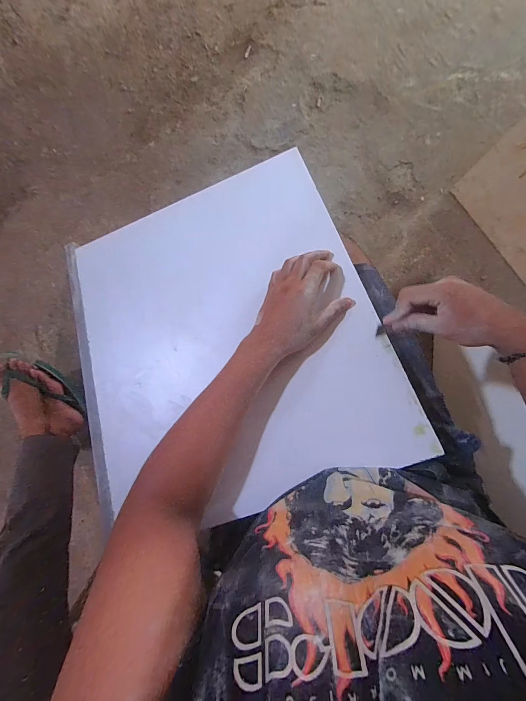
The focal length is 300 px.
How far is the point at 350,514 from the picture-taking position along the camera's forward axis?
33.3cm

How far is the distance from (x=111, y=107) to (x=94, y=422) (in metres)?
1.33

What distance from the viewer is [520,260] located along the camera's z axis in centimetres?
91.5

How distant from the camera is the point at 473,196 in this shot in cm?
91.5

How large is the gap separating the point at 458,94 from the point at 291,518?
1434 millimetres

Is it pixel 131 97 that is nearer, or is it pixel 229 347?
pixel 229 347

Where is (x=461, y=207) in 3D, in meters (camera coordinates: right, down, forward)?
(0.679, -0.492, 0.982)

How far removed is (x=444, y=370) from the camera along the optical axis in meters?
0.83

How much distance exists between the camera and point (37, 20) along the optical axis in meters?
1.23

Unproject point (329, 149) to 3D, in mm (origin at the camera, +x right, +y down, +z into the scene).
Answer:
(242, -734, 1050)

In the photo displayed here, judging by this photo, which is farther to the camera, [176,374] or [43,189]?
[43,189]

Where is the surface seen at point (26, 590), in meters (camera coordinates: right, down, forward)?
(-0.585, 0.593, 0.766)

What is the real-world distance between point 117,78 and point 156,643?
170.2 centimetres

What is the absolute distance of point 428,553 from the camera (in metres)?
0.25

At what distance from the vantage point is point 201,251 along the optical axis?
1.749 ft

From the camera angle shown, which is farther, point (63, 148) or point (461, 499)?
point (63, 148)

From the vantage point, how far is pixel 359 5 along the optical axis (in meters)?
1.04

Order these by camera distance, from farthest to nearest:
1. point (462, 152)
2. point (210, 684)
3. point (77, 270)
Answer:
point (462, 152) → point (77, 270) → point (210, 684)

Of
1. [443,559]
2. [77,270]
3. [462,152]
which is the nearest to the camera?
[443,559]

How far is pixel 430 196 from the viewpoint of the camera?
1.00 m

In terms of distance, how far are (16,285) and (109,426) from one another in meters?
1.05

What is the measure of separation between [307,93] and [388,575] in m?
1.39

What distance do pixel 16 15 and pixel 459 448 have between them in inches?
87.15
